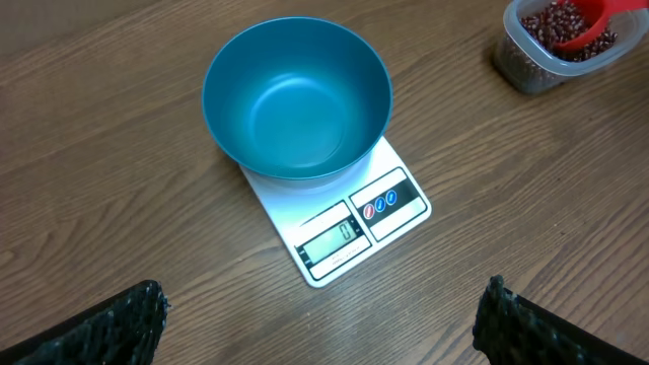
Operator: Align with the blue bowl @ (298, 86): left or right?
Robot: Left
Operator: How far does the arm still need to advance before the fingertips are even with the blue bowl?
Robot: 30.0 cm
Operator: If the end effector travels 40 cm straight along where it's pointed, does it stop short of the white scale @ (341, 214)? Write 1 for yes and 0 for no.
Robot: 0
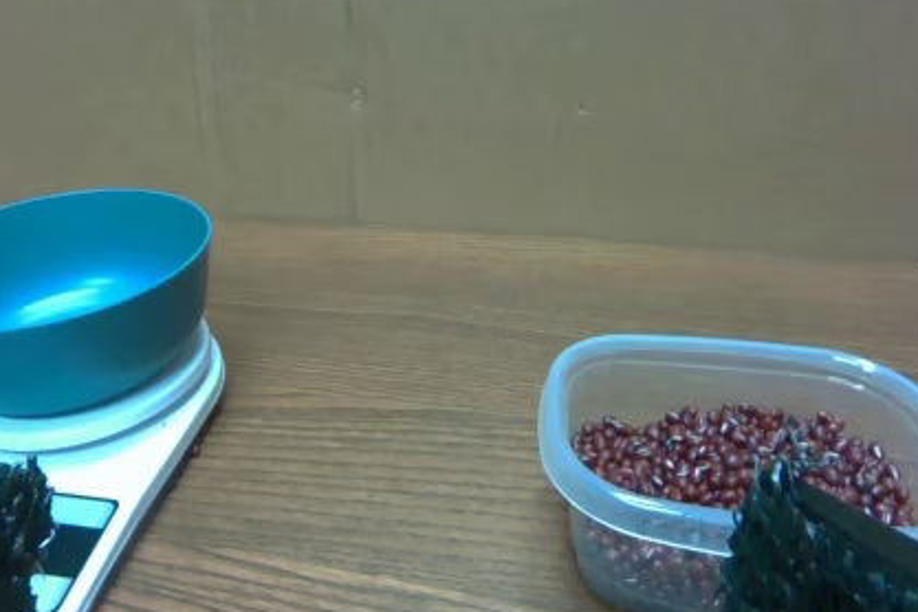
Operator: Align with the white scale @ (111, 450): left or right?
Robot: Left
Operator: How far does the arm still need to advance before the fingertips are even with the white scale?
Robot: 20.3 cm
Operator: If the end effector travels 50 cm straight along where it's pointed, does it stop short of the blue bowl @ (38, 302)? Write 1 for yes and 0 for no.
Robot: 0
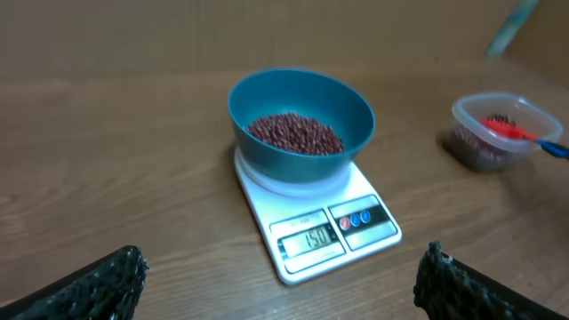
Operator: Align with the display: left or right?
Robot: Right
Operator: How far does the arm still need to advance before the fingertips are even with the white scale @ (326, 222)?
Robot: 18.6 cm
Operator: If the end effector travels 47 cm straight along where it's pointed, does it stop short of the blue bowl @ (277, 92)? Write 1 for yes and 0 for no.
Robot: 0
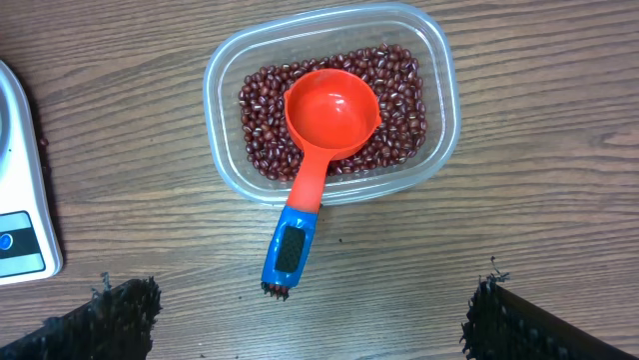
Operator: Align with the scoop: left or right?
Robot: Right
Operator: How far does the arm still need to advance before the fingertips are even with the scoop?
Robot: 16.9 cm
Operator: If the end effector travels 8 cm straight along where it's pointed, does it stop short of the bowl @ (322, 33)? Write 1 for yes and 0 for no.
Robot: 1
